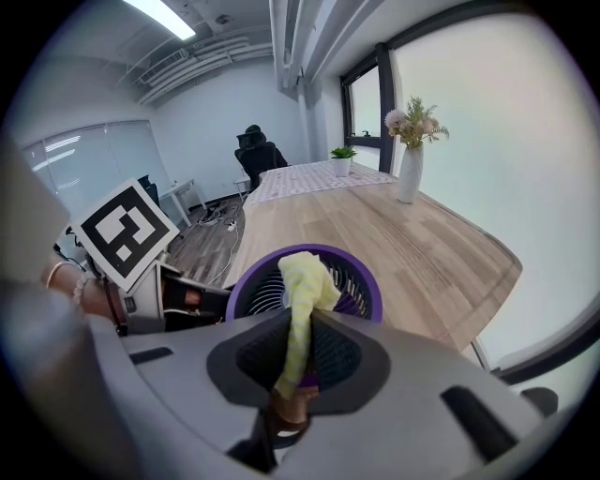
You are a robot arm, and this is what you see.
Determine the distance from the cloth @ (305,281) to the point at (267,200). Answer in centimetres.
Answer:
54.7
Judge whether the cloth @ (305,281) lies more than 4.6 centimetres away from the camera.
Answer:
yes
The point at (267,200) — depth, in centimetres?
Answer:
58.8
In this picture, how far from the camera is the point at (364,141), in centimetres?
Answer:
141.4
